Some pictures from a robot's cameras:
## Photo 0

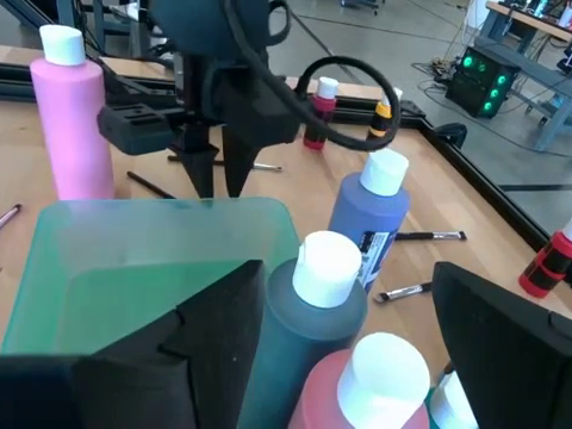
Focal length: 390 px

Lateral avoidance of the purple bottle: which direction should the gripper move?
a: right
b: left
b
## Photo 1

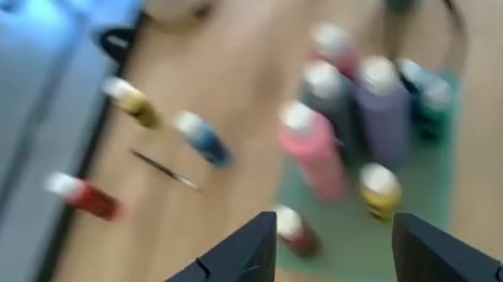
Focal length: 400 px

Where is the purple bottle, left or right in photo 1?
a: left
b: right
b
